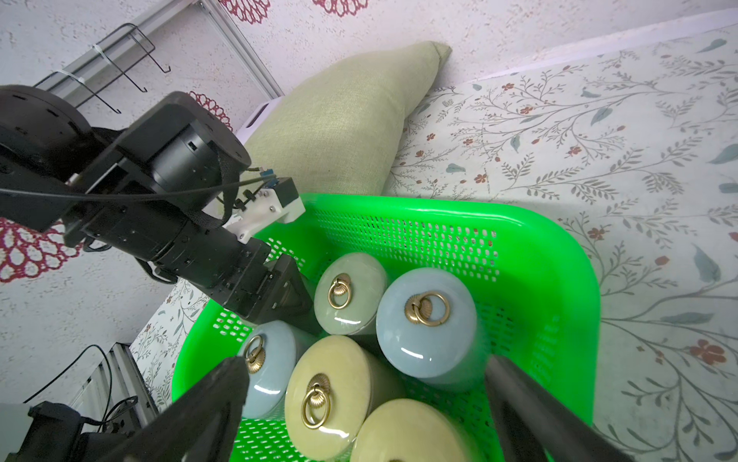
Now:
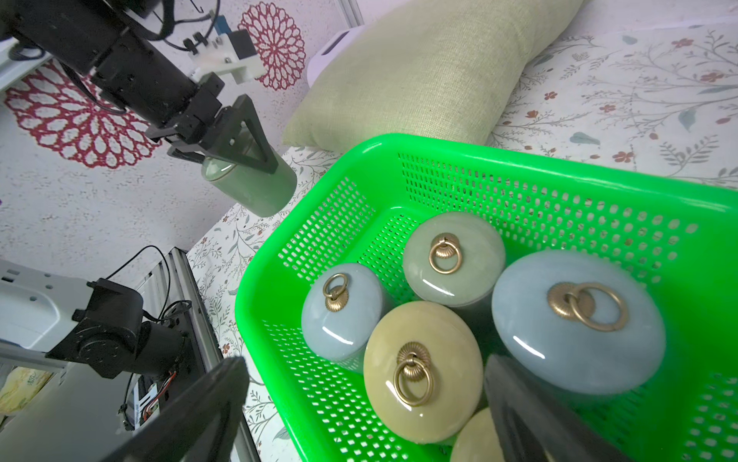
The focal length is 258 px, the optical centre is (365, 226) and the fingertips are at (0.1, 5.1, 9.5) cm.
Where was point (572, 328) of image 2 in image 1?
[419, 329]
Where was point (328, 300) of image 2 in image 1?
[248, 364]
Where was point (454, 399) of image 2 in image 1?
[349, 410]
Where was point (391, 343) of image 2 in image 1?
[302, 381]
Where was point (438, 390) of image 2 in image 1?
[335, 406]
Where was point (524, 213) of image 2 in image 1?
[407, 241]
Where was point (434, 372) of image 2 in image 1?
[332, 393]
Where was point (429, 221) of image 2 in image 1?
[331, 266]
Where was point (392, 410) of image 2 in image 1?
[305, 438]
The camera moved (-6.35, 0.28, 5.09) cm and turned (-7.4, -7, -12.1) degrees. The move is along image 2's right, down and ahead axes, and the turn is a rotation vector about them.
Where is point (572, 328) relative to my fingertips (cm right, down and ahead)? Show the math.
Match in image 1: (419, 329)
Lens distortion: small
Corrected for the turn = (419, 329) rotated by (7.4, 7, 12.1) degrees = (430, 307)
Parallax in x = 430 - 572 = -142 px
Pixels from centre = 430 - 365 = 65 px
Depth = (focal length · move right - pixels from centre · move ahead) / parallax = (258 · (-6.35) - 65 · 5.09) / (-142) = (-1638.3 - 330.85) / (-142) = -1969.15 / (-142) = 13.9 cm
Right of the camera ≈ 11.2 cm
Down from the camera ≈ 5.1 cm
Offset = (right, down, depth) - fingertips = (11.2, 5.1, 13.9) - (0.1, 5.1, 9.5) = (11.1, 0.0, 4.4) cm
If I closed now, would that point be between the fingertips? no
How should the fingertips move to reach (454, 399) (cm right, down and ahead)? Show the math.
Match in image 1: (349, 410)
Lens distortion: small
Corrected for the turn = (349, 410) rotated by (7.4, 7, 12.1) degrees = (349, 359)
Parallax in x = 349 - 454 = -105 px
Pixels from centre = 349 - 365 = -16 px
Depth = (focal length · move right - pixels from centre · move ahead) / parallax = (258 · (-6.35) - (-16) · 5.09) / (-105) = (-1638.3 - (-81.44)) / (-105) = -1556.86 / (-105) = 14.8 cm
Right of the camera ≈ 5.1 cm
Down from the camera ≈ 9.2 cm
Offset = (right, down, depth) - fingertips = (5.1, 9.2, 14.8) - (0.1, 5.1, 9.5) = (5.0, 4.1, 5.3) cm
If I closed now, would that point be between the fingertips? no
